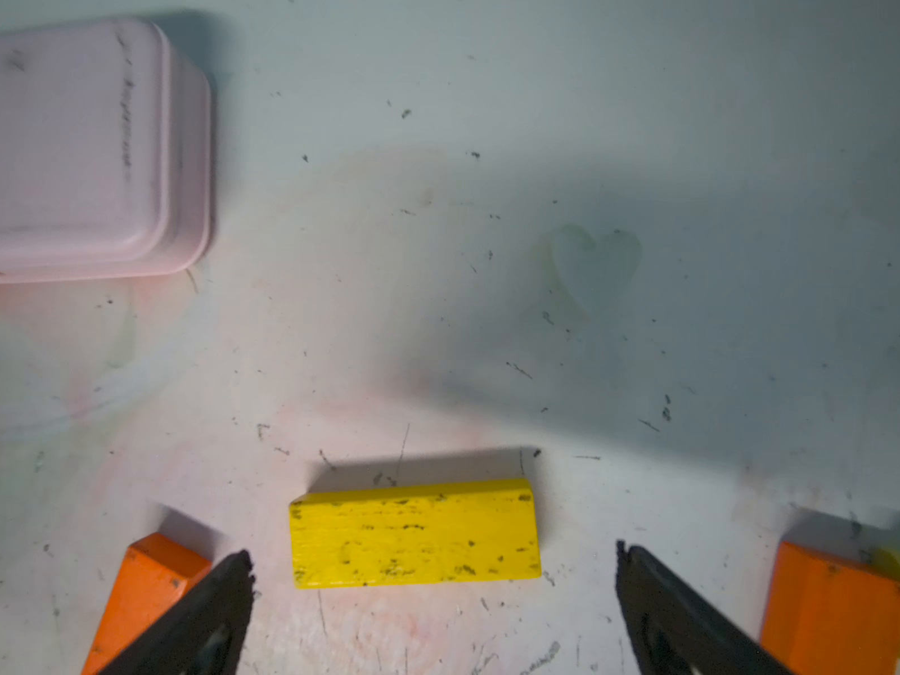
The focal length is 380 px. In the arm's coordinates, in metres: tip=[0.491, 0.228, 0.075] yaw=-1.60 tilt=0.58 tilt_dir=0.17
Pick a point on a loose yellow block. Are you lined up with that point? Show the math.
Loose yellow block: pixel (415, 534)
Spot straight below the gripper: (442, 513)
Error right in the picture ~ -0.011 m
Error up in the picture ~ -0.007 m
Picture right, in the arm's axes = (cos(yaw), sin(yaw)) = (cos(-1.60), sin(-1.60)) = (-0.029, -1.000)
Picture up, in the arm's axes = (-sin(yaw), cos(yaw)) = (1.000, -0.029)
Move = error right * picture right + error up * picture up = -0.011 * (-0.029, -1.000) + (-0.007) * (1.000, -0.029) = (-0.007, 0.011) m
New position = tip + move = (0.491, 0.228) + (-0.007, 0.011) = (0.484, 0.239) m
Length of the move = sqrt((-0.007)**2 + 0.011**2) = 0.013 m
Lined up (within 0.02 m)? 0.013 < 0.02, so yes
